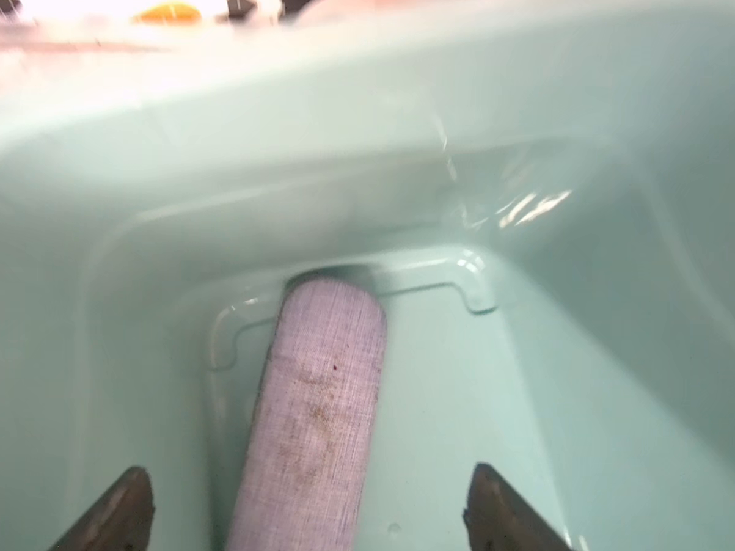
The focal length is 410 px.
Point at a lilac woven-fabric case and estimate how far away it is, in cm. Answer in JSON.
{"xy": [296, 514], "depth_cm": 19.3}
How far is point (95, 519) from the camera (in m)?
0.075
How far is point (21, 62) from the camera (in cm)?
30.7
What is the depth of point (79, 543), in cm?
7.0
